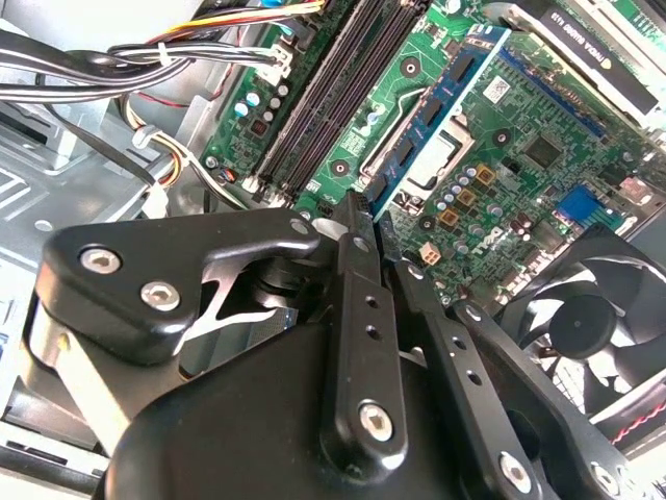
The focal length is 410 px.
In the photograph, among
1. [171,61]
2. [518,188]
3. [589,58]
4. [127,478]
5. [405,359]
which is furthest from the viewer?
[518,188]

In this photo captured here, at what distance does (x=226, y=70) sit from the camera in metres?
0.25

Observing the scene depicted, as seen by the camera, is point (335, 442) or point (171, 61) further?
point (171, 61)

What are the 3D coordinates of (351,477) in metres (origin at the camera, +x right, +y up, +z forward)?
(0.003, -0.035, 0.062)

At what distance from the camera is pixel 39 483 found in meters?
0.19

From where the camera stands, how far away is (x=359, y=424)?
0.06 meters

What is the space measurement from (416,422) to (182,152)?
0.752ft

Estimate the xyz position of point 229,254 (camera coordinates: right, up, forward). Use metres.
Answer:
(-0.023, -0.002, 0.095)

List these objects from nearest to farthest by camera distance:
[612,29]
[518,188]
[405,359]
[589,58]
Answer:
[405,359], [589,58], [612,29], [518,188]

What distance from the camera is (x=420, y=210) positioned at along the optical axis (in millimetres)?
285

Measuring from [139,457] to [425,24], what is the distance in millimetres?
248

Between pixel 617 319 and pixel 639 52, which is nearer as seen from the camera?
pixel 617 319

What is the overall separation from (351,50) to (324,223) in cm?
14.1

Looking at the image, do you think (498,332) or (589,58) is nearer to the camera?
(498,332)

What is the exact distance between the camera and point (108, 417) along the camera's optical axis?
0.07 meters

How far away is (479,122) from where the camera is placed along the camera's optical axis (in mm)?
259

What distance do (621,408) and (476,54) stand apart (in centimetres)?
16.4

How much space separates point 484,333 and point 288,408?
65 mm

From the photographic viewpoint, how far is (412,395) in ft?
0.27

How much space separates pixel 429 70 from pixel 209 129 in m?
0.14

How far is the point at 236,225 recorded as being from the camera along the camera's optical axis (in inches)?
4.09

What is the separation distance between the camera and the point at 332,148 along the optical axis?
0.27 m

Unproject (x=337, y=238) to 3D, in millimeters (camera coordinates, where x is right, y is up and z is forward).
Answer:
(2, 3, 133)
